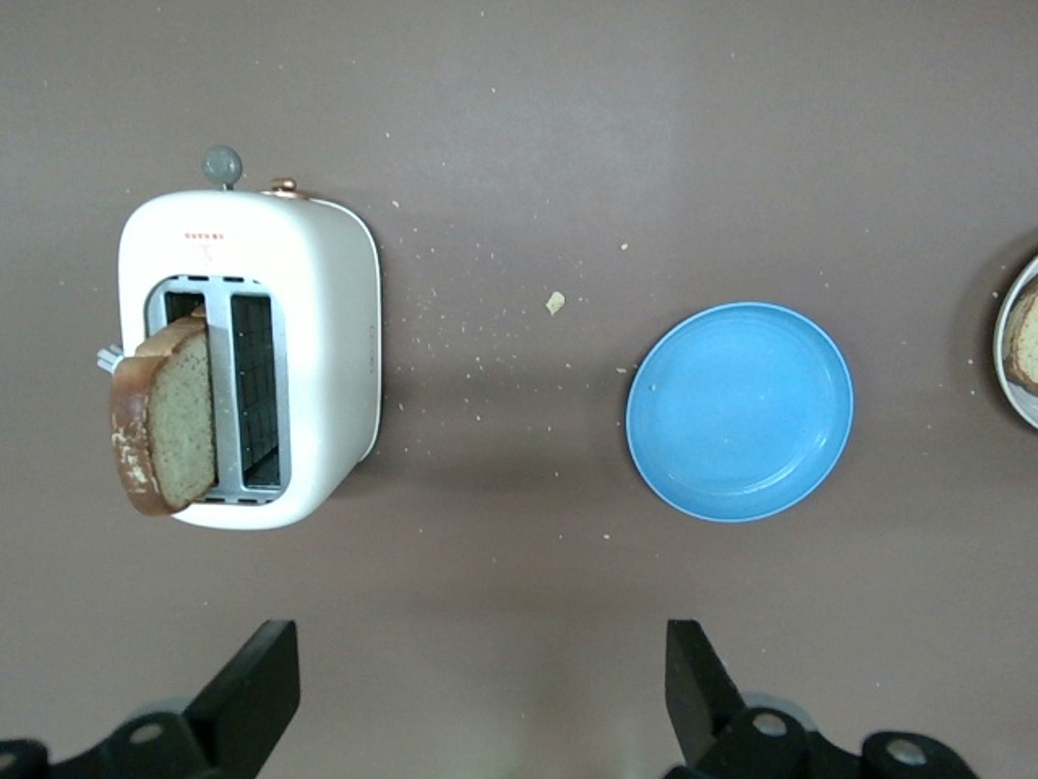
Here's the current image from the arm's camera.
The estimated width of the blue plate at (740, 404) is 7.7 in.
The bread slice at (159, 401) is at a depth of 13.5 in.
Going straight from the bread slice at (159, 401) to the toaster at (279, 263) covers 4.1 in.
